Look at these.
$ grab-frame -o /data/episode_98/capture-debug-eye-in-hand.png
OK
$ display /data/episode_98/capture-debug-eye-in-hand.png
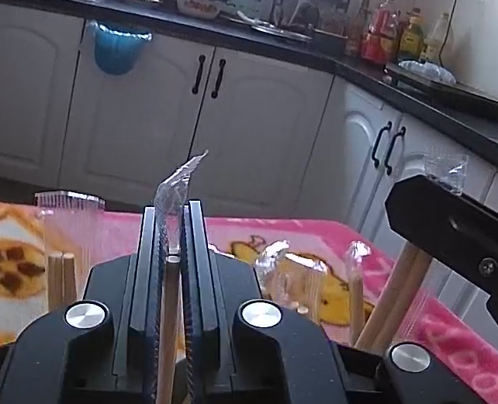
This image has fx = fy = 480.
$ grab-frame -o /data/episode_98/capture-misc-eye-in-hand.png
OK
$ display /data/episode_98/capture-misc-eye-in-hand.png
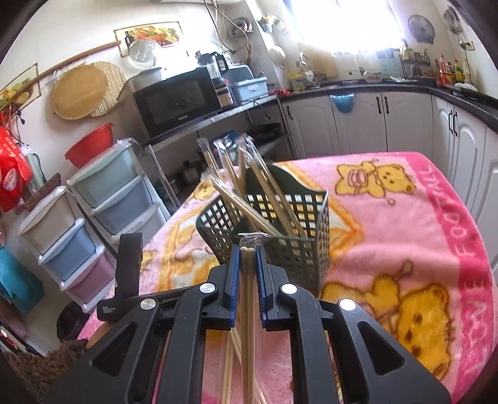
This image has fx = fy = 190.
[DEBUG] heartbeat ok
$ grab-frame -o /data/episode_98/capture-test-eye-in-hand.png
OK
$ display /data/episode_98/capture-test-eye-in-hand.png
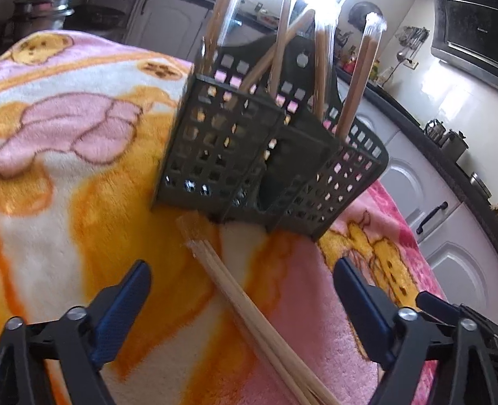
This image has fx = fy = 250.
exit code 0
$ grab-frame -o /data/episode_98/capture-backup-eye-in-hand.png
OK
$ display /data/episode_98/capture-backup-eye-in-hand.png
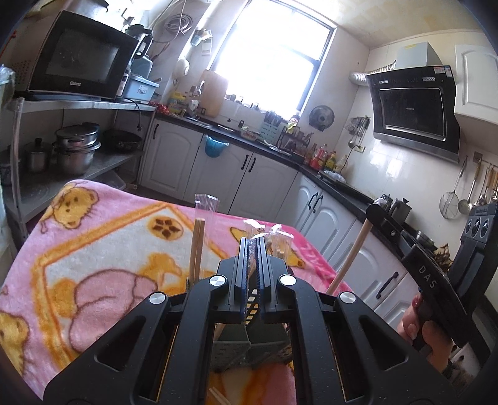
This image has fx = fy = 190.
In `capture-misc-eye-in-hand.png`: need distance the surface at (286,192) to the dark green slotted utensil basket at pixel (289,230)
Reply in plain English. Around 5 centimeters.
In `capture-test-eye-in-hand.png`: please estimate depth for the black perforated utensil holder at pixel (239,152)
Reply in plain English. 17 centimeters.
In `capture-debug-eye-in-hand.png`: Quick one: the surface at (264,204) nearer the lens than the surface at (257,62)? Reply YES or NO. NO
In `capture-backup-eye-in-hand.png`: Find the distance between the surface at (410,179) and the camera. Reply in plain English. Estimated at 100 centimeters.
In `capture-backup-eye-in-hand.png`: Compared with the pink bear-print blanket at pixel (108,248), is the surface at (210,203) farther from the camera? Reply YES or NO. NO
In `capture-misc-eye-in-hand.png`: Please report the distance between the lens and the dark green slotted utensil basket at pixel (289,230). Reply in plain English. I'd say 24 centimeters.
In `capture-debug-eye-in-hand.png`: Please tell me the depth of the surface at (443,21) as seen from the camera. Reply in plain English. I'd estimate 168 centimeters.
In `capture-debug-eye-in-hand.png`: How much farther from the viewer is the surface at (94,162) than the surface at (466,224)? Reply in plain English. 139 centimeters more distance.
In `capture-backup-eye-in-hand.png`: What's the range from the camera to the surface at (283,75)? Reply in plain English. I'd estimate 183 centimeters.
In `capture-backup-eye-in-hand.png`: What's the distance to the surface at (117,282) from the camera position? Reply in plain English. Roughly 24 centimeters from the viewpoint.
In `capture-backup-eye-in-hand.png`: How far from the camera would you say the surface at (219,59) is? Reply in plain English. I'd say 169 centimeters.
